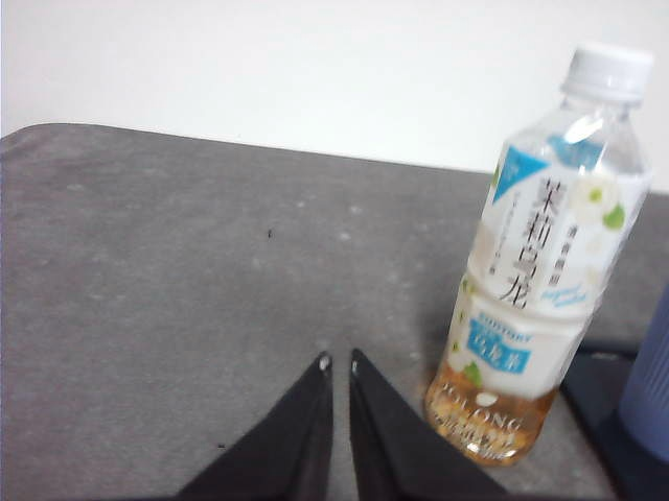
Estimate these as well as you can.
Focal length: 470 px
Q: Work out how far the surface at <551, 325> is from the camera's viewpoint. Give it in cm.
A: 22.1 centimeters
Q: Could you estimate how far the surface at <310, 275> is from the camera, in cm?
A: 42.4 centimeters
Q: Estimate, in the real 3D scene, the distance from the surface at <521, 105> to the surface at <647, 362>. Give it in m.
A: 0.508 meters
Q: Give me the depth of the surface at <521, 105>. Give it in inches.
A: 27.6 inches
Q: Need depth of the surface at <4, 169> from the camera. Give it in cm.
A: 53.3 centimeters
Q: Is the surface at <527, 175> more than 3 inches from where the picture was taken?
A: Yes
